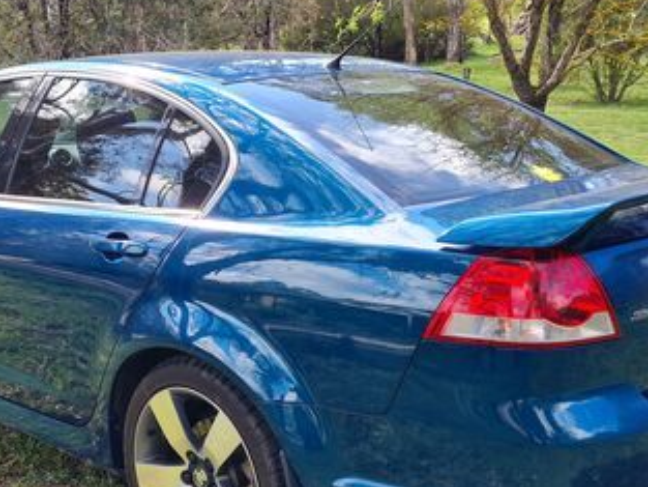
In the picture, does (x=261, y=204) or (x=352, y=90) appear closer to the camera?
(x=261, y=204)

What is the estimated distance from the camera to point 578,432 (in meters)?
2.02

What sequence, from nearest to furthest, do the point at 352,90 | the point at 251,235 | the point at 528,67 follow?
the point at 251,235 → the point at 352,90 → the point at 528,67

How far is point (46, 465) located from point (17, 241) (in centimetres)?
97

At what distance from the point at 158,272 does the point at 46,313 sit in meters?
0.57

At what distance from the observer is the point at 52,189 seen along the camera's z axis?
305cm

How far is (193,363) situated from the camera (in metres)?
2.54

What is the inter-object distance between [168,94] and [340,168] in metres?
0.75

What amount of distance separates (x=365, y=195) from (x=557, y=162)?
88 cm

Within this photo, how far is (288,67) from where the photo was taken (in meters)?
3.22

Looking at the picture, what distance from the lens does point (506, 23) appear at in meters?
5.64

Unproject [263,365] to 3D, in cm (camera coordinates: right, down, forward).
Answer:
(-16, 32, 233)

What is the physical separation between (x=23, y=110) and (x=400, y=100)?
1.38m

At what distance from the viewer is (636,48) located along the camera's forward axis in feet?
17.6

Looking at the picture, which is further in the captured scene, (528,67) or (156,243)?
(528,67)

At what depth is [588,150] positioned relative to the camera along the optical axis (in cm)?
324

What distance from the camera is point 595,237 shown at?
2.12m

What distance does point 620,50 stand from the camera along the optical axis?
578cm

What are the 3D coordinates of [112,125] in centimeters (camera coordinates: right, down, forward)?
(-72, -40, 302)

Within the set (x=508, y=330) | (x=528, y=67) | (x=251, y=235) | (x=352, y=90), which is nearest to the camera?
(x=508, y=330)

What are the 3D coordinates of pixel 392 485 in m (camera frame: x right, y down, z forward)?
(0.16, 0.59, 2.20)

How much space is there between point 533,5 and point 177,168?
122 inches

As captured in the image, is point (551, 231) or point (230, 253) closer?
point (551, 231)
